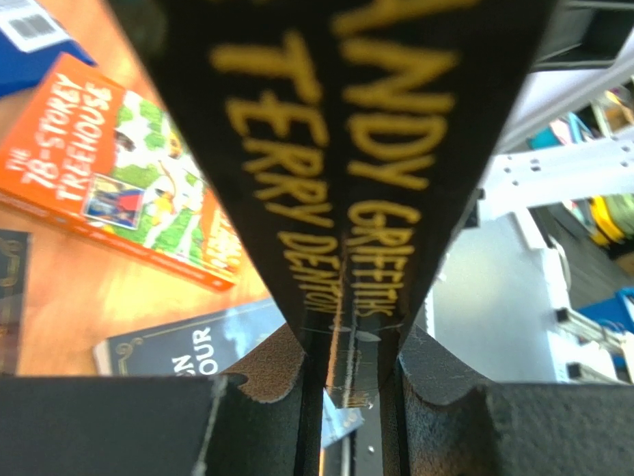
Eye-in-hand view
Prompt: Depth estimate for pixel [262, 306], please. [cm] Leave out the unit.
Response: 40.7

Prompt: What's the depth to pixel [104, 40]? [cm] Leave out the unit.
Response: 44.5

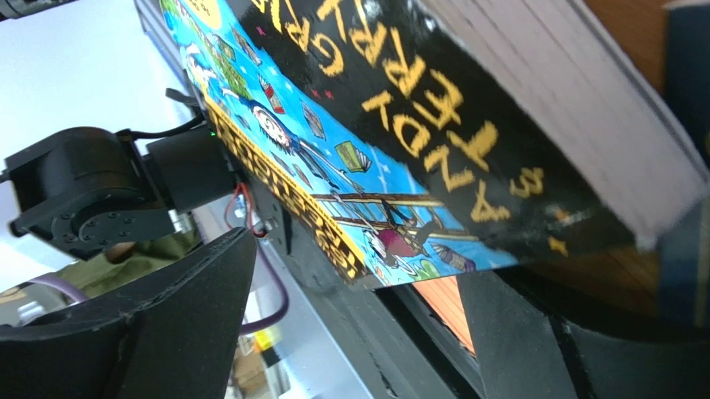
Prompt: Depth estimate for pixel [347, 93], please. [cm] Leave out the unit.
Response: 8.9

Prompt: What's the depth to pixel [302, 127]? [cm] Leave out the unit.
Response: 12.1

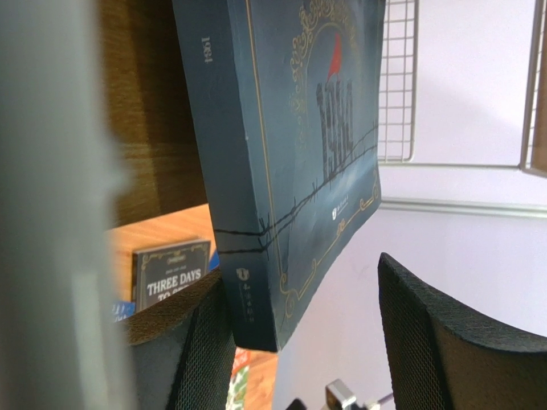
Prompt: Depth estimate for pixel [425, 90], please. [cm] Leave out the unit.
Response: 79.8

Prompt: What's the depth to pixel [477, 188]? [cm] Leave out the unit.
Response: 89.5

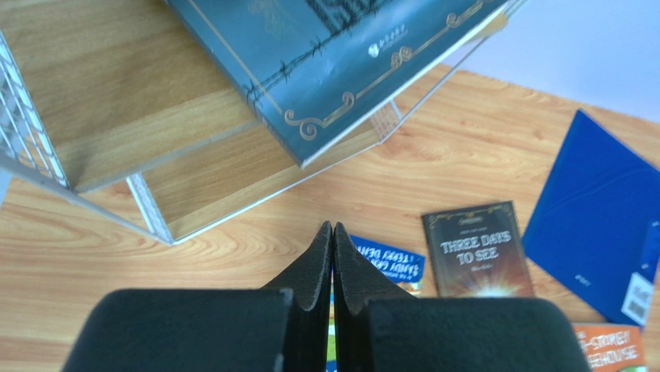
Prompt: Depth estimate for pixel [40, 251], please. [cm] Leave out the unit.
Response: 34.5

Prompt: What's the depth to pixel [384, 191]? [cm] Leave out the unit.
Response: 46.5

